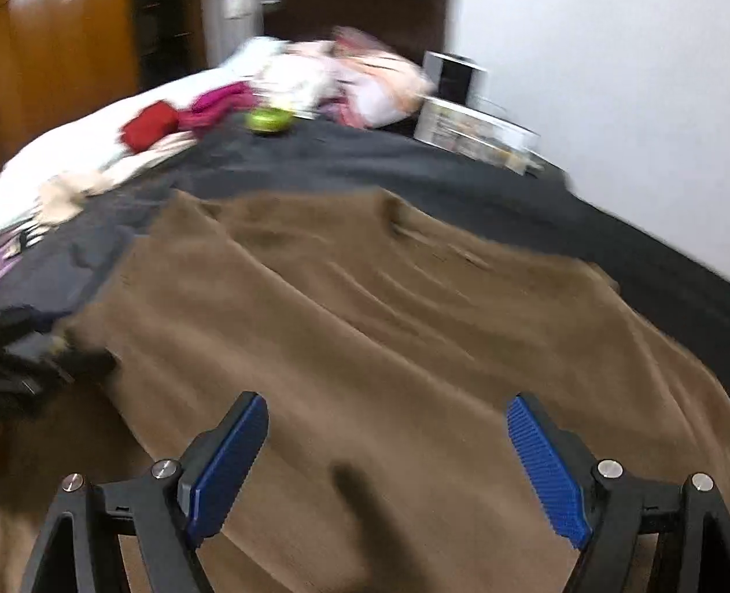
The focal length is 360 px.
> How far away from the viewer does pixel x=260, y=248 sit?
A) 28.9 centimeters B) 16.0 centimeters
A
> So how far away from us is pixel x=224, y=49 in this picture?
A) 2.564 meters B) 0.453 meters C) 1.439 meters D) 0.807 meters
A
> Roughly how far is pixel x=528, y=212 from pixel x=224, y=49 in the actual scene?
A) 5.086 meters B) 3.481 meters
B
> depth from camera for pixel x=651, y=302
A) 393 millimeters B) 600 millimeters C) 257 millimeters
C
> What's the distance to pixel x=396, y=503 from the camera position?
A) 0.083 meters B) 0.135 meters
B
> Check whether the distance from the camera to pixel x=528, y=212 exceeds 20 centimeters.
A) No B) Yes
B
